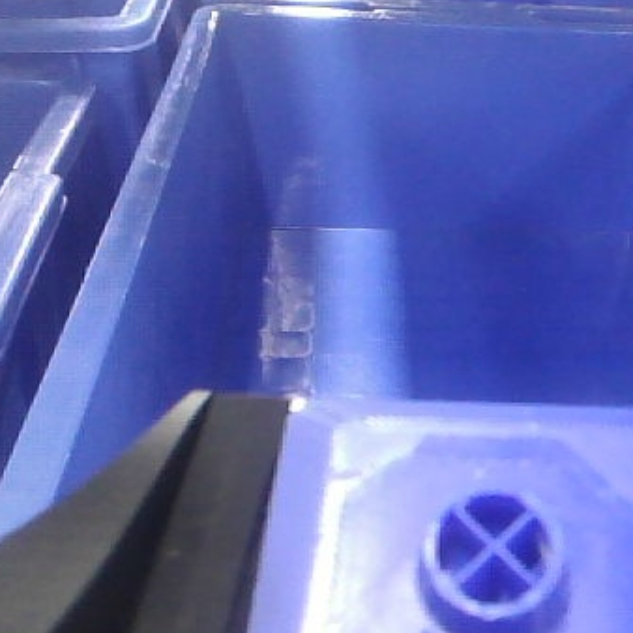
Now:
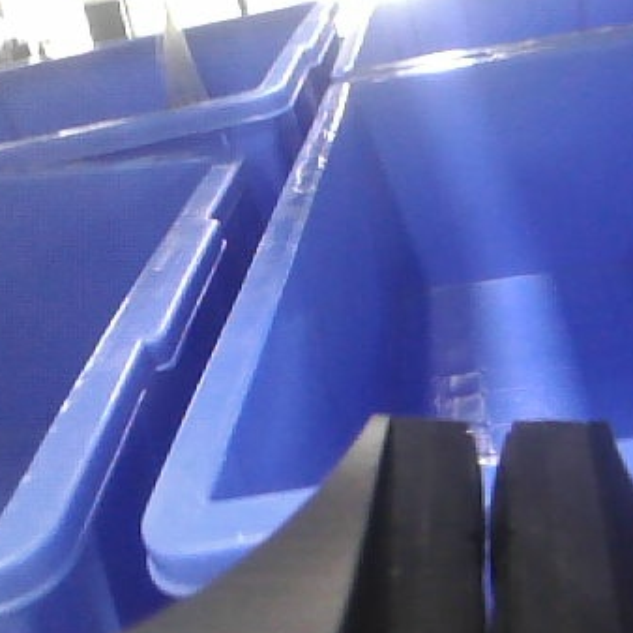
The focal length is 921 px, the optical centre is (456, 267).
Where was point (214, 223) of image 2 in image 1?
[56, 180]
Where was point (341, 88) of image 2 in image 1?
[210, 18]
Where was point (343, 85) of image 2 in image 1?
[212, 13]
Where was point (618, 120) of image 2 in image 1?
[486, 100]
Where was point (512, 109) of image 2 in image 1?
[384, 70]
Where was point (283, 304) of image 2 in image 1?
[124, 311]
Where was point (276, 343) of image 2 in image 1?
[112, 359]
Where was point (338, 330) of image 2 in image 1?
[175, 311]
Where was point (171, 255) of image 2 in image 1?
[7, 218]
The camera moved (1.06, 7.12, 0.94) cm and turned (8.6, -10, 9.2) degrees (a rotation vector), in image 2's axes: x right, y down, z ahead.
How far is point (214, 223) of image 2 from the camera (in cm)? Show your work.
In image 1: (56, 180)
Lens distortion: small
Corrected for the turn = (56, 180) rotated by (-8.6, 10, -9.2) degrees = (237, 368)
Disparity in y = 368 − 223 = 145 px
Pixels from centre = 368 − 267 = 101 px
Depth = (focal length × move down − pixels from centre × move ahead) ÷ disparity = (921 × 7.12 − 101 × 0.94) ÷ 145 = (6557.52 − 94.94) ÷ 145 = 6462.58 ÷ 145 = 44.6 cm
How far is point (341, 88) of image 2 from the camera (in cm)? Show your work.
In image 1: (210, 18)
Lens distortion: small
Corrected for the turn = (210, 18) rotated by (-8.6, 10, -9.2) degrees = (356, 194)
Disparity in y = 194 − 88 = 106 px
Pixels from centre = 194 − 267 = -73 px
Depth = (focal length × move down − pixels from centre × move ahead) ÷ disparity = (921 × 7.12 − (-73) × 0.94) ÷ 106 = (6557.52 − (-68.62)) ÷ 106 = 6626.14 ÷ 106 = 62.5 cm
